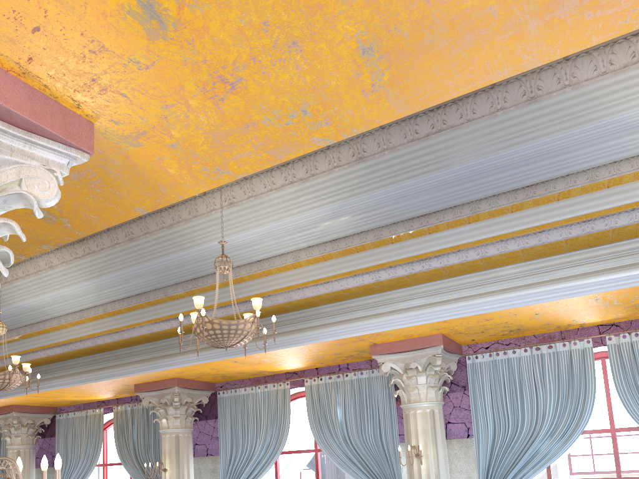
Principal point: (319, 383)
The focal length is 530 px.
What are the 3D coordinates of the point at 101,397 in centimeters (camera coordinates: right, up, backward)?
(-464, -31, -1138)

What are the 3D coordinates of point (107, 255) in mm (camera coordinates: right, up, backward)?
(-2961, 1781, -7448)

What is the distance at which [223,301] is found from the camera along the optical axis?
24.1 feet

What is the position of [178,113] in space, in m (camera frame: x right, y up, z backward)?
(-0.62, 1.19, -2.36)

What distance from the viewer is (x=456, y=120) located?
5.05 meters

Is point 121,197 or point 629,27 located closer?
point 629,27

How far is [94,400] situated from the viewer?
11.8 meters

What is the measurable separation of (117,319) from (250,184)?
346cm

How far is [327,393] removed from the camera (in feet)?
29.6

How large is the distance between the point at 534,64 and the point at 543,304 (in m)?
4.12

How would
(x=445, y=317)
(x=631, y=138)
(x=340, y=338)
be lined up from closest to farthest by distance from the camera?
(x=631, y=138), (x=445, y=317), (x=340, y=338)

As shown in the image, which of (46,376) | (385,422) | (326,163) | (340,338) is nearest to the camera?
(326,163)

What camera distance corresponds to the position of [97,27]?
1.88 m

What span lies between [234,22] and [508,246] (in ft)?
14.9

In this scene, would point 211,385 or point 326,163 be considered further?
point 211,385

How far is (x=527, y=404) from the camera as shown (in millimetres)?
7457

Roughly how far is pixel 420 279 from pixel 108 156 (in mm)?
4548

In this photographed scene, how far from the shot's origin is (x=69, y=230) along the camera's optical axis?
3438 millimetres

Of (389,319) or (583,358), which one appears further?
(583,358)

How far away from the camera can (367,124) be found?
2522 millimetres

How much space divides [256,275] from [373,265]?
162cm

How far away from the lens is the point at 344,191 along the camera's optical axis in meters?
5.78

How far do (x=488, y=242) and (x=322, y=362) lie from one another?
3700 millimetres
